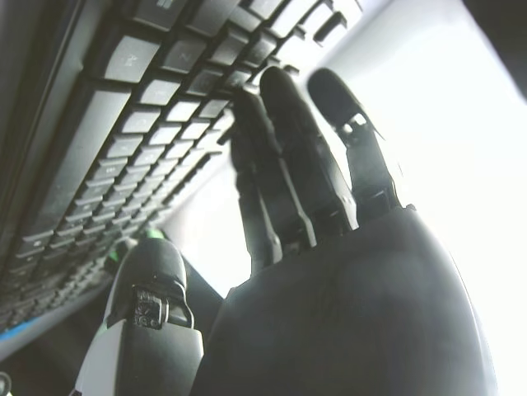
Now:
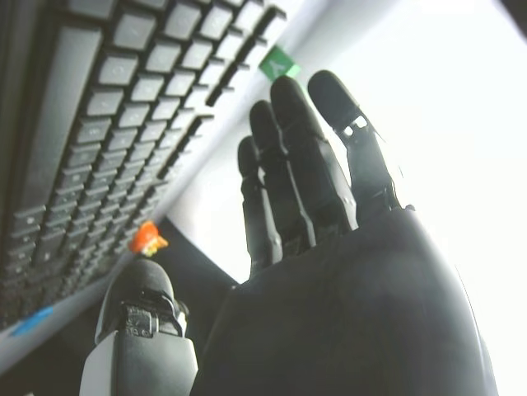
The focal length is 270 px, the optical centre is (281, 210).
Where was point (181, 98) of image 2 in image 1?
[195, 140]
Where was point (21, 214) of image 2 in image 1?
[30, 238]
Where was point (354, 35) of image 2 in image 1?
[360, 79]
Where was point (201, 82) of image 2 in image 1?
[214, 127]
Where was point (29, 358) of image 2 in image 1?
[8, 362]
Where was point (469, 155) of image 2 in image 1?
[462, 199]
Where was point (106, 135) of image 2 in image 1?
[121, 172]
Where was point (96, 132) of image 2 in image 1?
[112, 170]
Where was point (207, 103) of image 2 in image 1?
[217, 142]
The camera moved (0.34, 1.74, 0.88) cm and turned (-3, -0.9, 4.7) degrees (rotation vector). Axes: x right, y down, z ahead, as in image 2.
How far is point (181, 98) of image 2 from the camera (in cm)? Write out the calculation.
Same point in image 1: (195, 140)
Lens distortion: small
Corrected for the turn = (195, 140) rotated by (3, 0.9, -4.7) degrees = (192, 132)
Parallax in y = 132 − 98 = 34 px
Pixels from centre = 132 − 210 = -78 px
Depth = (focal length × move down − pixels from centre × move ahead) ÷ parallax = (270 × 1.74 − (-78) × 0.88) ÷ 34 = (469.8 − (-68.64)) ÷ 34 = 538.44 ÷ 34 = 15.8 cm
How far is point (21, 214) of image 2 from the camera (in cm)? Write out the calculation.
Same point in image 1: (30, 238)
Lens distortion: small
Corrected for the turn = (30, 238) rotated by (3, 0.9, -4.7) degrees = (42, 243)
Parallax in y = 243 − 214 = 29 px
Pixels from centre = 243 − 210 = 33 px
Depth = (focal length × move down − pixels from centre × move ahead) ÷ parallax = (270 × 1.74 − 33 × 0.88) ÷ 29 = (469.8 − 29.04) ÷ 29 = 440.76 ÷ 29 = 15.2 cm
